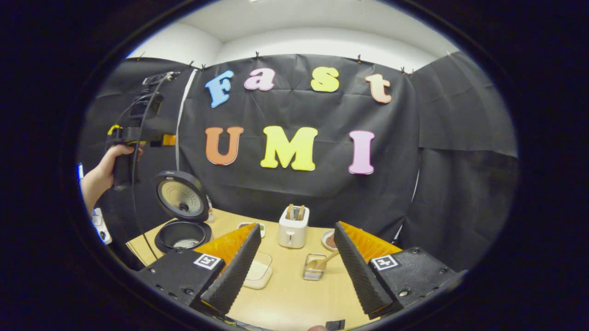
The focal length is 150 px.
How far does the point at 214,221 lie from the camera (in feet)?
2.48

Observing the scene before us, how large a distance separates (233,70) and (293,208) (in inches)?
50.19

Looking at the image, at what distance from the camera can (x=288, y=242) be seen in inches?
23.50

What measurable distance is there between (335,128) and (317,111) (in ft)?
0.57

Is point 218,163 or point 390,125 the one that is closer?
point 390,125

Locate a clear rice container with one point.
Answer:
(259, 271)

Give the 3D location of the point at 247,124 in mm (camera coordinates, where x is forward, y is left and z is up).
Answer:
(942, 334, 341)

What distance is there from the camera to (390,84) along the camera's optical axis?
81.3 cm

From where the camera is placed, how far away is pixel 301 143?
0.94m

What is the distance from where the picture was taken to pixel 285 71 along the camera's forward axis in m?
0.91

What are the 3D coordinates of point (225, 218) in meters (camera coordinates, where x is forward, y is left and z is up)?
(0.827, 0.458, -0.362)

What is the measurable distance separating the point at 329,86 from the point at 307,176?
74.8 cm

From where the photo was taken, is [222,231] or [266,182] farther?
[266,182]

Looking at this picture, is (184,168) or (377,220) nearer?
(377,220)

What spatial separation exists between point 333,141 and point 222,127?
79.2 cm

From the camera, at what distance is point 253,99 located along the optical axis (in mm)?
940

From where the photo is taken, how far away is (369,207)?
0.88 m

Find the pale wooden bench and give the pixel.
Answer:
[294, 299]

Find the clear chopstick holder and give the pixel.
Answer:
[314, 268]

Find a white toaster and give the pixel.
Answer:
(293, 226)

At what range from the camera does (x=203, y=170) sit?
0.98m
